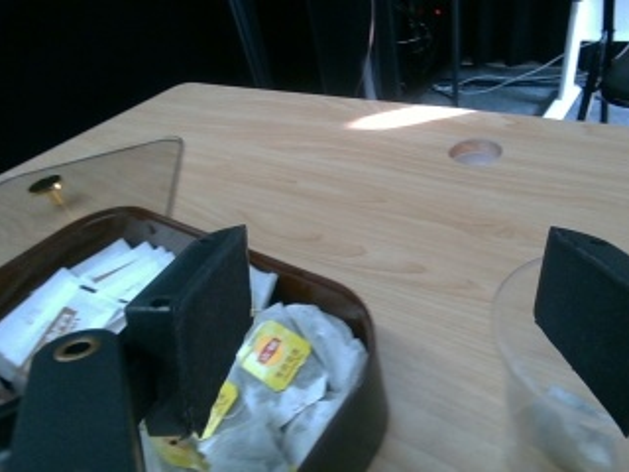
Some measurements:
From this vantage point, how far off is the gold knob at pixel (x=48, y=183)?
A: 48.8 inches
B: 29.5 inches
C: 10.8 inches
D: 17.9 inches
D
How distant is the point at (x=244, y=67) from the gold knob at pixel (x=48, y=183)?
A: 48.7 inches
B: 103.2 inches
A
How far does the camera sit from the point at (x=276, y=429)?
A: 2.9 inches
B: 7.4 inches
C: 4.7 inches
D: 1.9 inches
B
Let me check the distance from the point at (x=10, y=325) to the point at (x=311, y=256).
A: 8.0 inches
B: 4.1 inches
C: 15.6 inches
A
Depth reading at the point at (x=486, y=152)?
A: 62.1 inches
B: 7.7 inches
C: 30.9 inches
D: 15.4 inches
D
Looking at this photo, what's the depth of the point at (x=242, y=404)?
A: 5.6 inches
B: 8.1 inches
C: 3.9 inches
B
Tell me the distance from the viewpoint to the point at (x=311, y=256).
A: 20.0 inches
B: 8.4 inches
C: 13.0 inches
C
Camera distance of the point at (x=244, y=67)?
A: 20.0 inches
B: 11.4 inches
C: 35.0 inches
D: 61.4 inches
D
